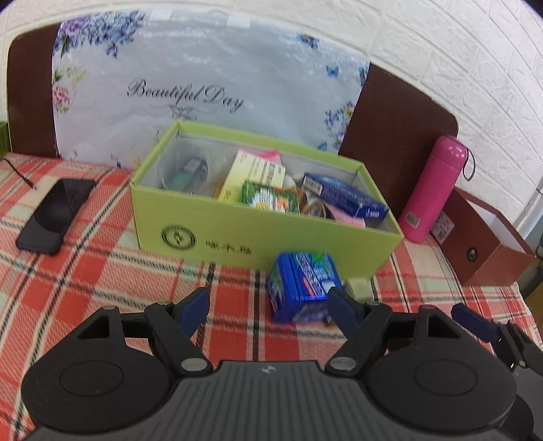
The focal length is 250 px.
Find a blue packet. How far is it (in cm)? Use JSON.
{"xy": [300, 287], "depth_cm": 21.0}
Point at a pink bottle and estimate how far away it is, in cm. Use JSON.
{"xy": [434, 190], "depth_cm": 35.0}
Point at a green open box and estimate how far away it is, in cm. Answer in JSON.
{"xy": [238, 234], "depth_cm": 23.4}
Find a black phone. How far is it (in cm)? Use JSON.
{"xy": [56, 215], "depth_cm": 23.4}
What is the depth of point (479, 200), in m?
0.45
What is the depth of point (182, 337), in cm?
7.3
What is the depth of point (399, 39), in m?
0.26
